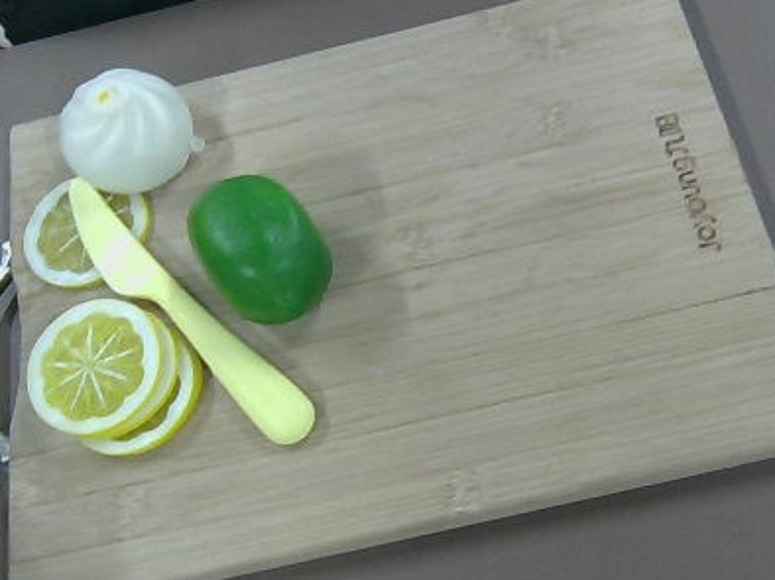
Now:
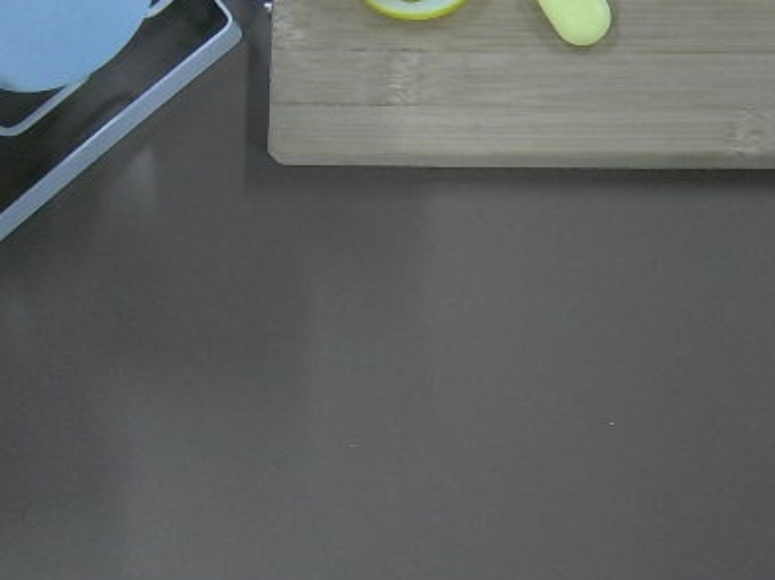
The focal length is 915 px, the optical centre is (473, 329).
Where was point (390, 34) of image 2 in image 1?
[116, 472]
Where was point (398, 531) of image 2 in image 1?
out of view
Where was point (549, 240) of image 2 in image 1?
out of view
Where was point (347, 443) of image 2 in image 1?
out of view
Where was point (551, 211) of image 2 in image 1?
out of view
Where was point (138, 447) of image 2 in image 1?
out of view
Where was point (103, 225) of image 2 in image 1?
out of view
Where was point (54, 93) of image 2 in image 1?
out of view
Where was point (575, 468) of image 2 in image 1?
out of view
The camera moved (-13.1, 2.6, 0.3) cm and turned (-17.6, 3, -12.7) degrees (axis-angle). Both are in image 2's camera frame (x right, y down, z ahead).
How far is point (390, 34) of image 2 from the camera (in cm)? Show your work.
Same point in image 1: (116, 472)
Lens distortion: small
Without the rotation = (116, 472) rotated by (17.6, -3, 12.7) degrees = (63, 100)
Shift in x = 63 - 390 = -327 px
Pixels from centre = 63 - 473 = -410 px
Depth = (focal length * move right - pixels from centre * move ahead) / shift = (915 * (-13.1) - (-410) * 0.3) / (-327) = (-11986.5 - (-123)) / (-327) = -11863.5 / (-327) = 36.3 cm
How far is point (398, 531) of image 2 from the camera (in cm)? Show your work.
Same point in image 1: out of view, so can't triangulate
Depth by eye: about 36.2 cm
